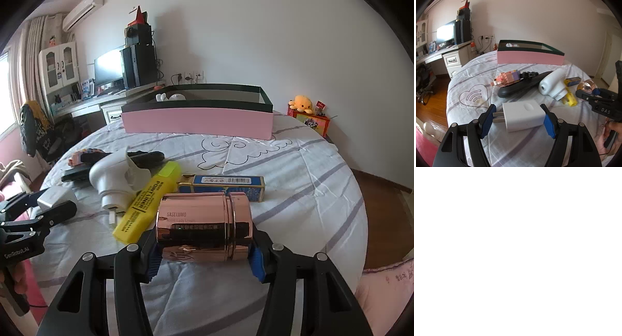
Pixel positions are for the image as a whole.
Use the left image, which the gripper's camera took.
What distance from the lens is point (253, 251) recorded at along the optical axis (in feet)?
0.27

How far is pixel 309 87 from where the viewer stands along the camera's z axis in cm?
92.6

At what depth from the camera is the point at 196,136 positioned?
25.3cm

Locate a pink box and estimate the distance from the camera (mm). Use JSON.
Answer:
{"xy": [198, 122], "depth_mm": 251}

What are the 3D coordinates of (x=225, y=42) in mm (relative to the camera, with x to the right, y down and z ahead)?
(177, -1060, 920)

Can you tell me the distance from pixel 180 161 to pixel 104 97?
1206 millimetres

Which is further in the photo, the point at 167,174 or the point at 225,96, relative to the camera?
the point at 225,96

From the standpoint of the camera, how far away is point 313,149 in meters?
0.21

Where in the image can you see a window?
[4,85]

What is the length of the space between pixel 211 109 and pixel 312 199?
0.19 m

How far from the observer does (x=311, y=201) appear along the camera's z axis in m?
0.13

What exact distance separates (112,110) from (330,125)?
1.81m

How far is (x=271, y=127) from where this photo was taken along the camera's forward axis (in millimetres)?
224

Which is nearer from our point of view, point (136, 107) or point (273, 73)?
point (136, 107)

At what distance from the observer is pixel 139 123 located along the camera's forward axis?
0.909ft

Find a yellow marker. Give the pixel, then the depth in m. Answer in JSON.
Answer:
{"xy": [148, 200], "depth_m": 0.134}

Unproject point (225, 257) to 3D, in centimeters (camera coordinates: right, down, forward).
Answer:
(1.3, 4.8, 8.6)

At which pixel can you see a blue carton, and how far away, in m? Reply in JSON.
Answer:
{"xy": [222, 185], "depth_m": 0.136}

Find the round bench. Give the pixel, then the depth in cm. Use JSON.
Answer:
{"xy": [297, 175], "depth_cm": 16.2}

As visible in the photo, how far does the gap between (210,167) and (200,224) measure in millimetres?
107

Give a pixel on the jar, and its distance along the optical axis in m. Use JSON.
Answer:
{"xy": [202, 227], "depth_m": 0.085}

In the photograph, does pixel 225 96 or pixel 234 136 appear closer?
pixel 234 136

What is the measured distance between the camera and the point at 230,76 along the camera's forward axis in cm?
109.6
